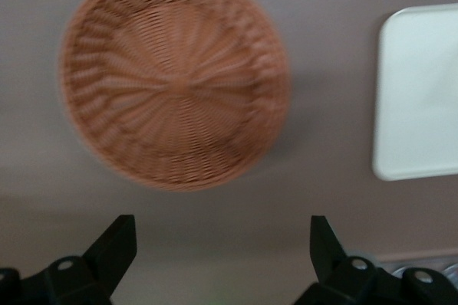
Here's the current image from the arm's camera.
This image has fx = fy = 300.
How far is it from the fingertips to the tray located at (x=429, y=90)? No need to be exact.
~17 inches
